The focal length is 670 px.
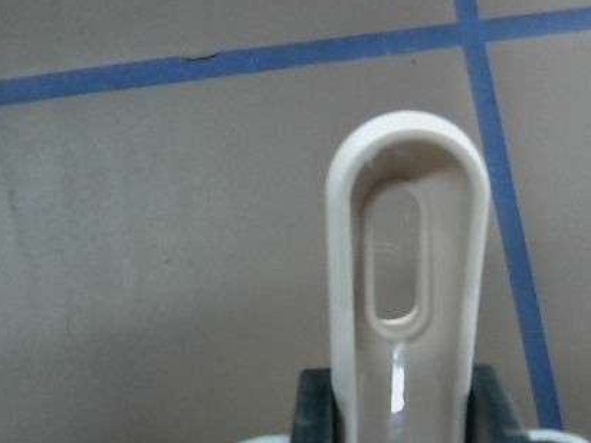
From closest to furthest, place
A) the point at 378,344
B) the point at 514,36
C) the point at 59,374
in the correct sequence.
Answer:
1. the point at 378,344
2. the point at 59,374
3. the point at 514,36

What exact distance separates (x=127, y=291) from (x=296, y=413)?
14.3cm

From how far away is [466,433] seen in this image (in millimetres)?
146

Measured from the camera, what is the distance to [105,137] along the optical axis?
0.264 m

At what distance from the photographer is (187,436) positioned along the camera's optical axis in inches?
9.99

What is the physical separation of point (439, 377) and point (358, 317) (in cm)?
2.2

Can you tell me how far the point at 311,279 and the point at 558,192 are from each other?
4.27 inches

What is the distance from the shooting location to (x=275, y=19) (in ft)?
0.894

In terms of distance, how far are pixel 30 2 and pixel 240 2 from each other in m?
0.080

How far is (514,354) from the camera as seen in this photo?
262 mm

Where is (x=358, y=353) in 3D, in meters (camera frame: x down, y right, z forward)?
(0.030, 0.015, 0.153)

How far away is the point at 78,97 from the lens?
266 millimetres

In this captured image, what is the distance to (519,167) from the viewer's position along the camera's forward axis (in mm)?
271

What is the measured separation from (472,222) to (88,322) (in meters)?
0.168

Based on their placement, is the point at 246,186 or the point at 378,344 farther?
the point at 246,186

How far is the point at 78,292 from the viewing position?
25.8cm

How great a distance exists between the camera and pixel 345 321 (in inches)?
5.46

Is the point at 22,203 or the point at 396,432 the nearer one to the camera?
the point at 396,432

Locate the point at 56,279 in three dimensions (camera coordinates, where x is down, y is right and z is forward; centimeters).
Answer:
(2.2, -8.8, 25.8)

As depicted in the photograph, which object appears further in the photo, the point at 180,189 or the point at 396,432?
the point at 180,189

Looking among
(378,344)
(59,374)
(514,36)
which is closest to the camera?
(378,344)

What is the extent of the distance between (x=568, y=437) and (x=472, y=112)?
6.85 inches

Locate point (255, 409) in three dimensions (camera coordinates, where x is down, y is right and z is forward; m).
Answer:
(0.071, -0.015, 0.256)
